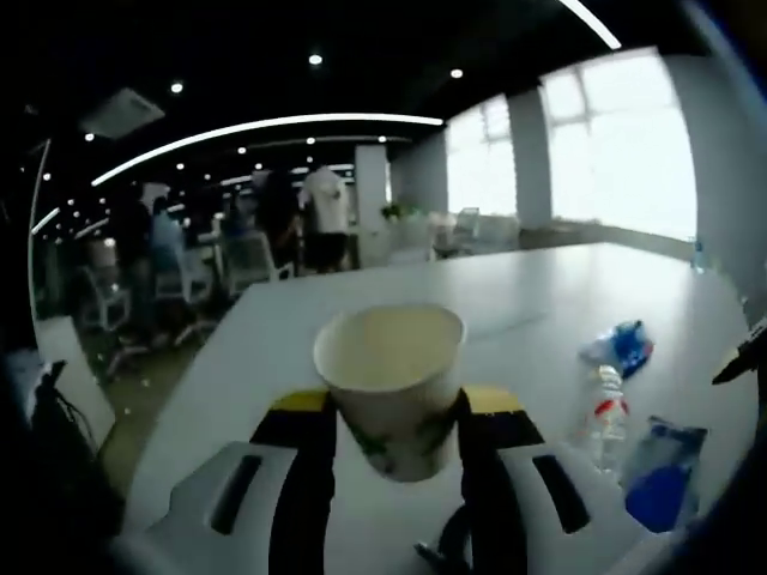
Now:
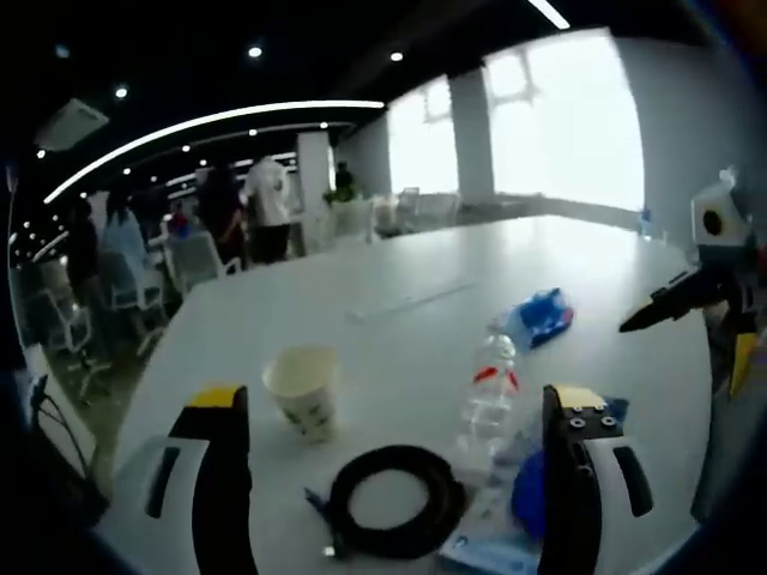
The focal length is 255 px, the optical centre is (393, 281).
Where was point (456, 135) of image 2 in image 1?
[515, 158]
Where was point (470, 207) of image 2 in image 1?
[527, 231]
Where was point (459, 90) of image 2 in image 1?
[517, 110]
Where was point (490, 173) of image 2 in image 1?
[549, 197]
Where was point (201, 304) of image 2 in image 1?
[255, 305]
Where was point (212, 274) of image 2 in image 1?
[264, 276]
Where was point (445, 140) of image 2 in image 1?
[503, 162]
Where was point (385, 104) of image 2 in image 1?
[444, 122]
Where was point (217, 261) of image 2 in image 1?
[270, 264]
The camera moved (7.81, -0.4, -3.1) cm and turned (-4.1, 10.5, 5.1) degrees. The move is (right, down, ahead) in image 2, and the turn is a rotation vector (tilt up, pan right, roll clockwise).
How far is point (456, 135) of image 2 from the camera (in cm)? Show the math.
In image 1: (515, 158)
Lens distortion: too large to triangulate
Estimated depth ≈ 284.9 cm
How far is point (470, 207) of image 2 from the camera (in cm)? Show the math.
In image 1: (527, 231)
Lens distortion: too large to triangulate
Estimated depth ≈ 254.7 cm
